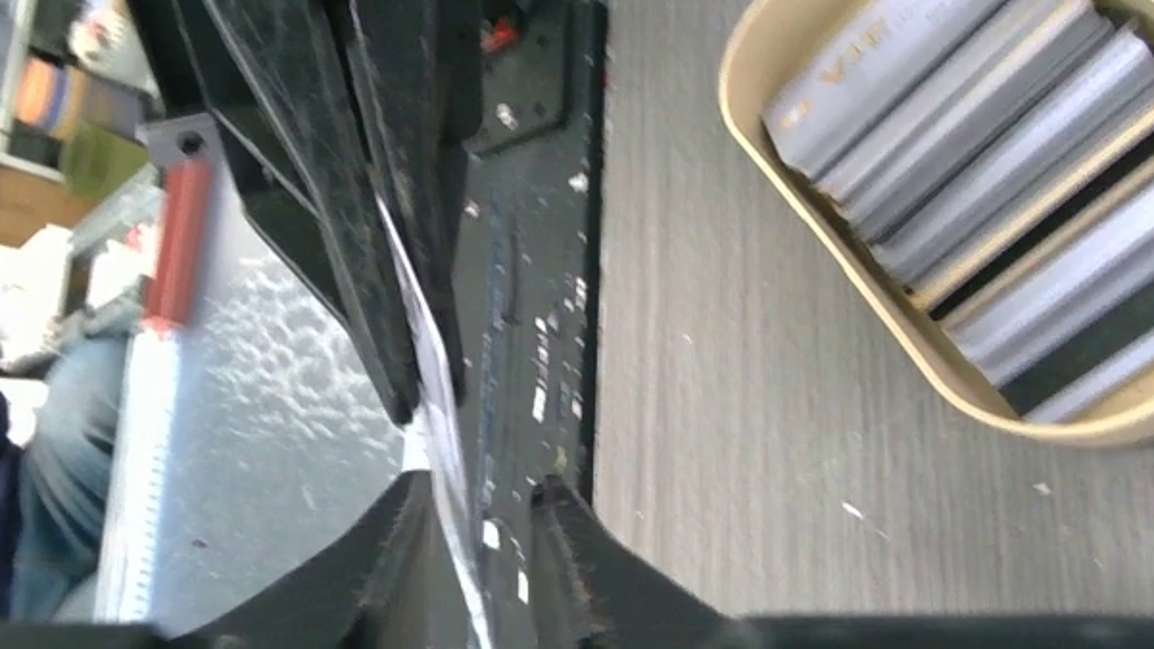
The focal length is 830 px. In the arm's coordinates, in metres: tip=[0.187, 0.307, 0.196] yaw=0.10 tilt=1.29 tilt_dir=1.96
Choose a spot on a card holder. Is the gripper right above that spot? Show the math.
Card holder: at (1122, 70)
Spot straight below the gripper: (868, 563)
Error right in the image ≈ 0.098 m
Error up in the image ≈ 0.120 m
Image right, in the arm's axes = (cos(yaw), sin(yaw)) = (cos(0.10), sin(0.10)) = (0.995, 0.100)
Image up, in the arm's axes = (-sin(yaw), cos(yaw)) = (-0.100, 0.995)
Move = error right · image right + error up · image up = 0.098 · (0.995, 0.100) + 0.120 · (-0.100, 0.995) = (0.086, 0.129) m
New position = tip + move = (0.187, 0.307) + (0.086, 0.129) = (0.273, 0.436) m
Length of the move = √(0.086² + 0.129²) = 0.155 m
Lined up (within 0.02 m)? 0.155 ≥ 0.02, so no
